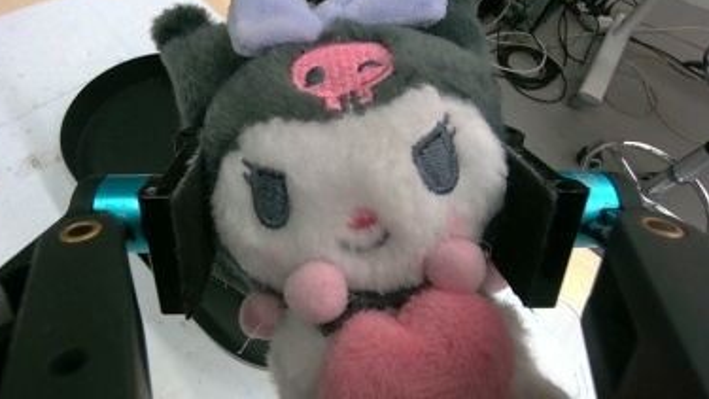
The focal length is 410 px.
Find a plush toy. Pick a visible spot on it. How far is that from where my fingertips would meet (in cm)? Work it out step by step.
Where the fingertips would meet: pixel (343, 195), depth ≈ 11.2 cm
Plush toy: pixel (337, 93), depth ≈ 8.2 cm
Ahead = object depth - fingertip depth = 8.2 - 11.2 = -3.0 cm
Right of the fingertips ≈ -0.4 cm
Down from the fingertips ≈ -2.2 cm
Straight-line distance = √(ahead² + right² + down²) = √((-3.0)² + (-0.4)² + (-2.2)²) = 3.7 cm
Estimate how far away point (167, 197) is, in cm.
7.5
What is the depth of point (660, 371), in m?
0.053
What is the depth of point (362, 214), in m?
0.077
